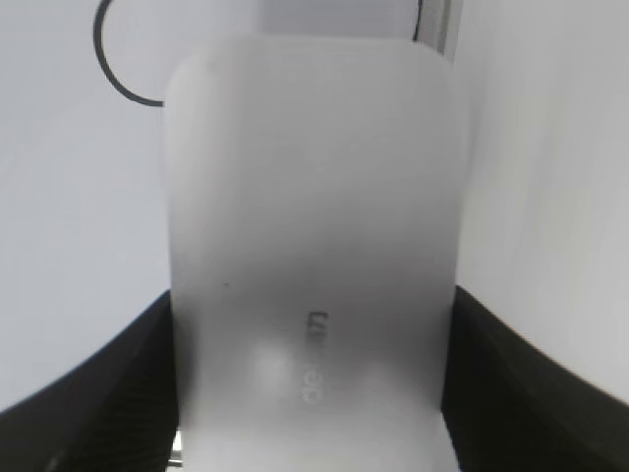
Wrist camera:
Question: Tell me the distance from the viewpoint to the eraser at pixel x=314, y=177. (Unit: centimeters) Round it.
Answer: 9 cm

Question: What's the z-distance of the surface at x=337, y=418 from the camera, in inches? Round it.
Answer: 4 in

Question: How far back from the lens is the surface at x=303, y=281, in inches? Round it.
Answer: 4 in

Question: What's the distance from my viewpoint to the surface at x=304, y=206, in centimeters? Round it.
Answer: 9 cm

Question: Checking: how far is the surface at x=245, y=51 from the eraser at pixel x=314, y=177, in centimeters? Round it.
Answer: 3 cm

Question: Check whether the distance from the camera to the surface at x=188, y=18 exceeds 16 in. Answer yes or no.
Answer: no

